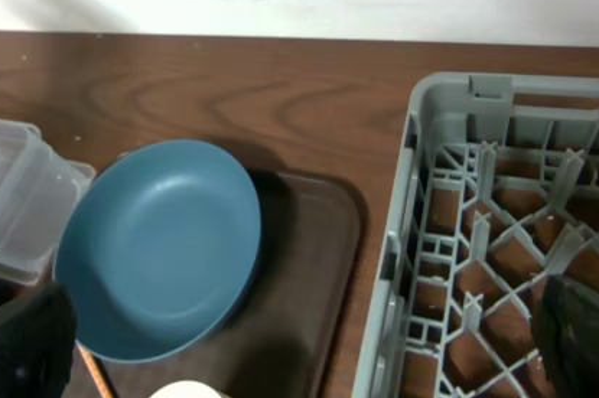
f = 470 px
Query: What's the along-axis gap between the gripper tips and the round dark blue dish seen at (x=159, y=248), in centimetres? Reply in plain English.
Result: Approximately 30.3cm.
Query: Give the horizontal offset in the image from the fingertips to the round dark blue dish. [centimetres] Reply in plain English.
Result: I'd say 13.7cm to the left.
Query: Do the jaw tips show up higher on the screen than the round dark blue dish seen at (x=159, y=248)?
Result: No.
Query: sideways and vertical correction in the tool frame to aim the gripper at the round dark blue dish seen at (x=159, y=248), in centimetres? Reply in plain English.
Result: It's 13.7cm to the left and 20.9cm down in the gripper's frame.
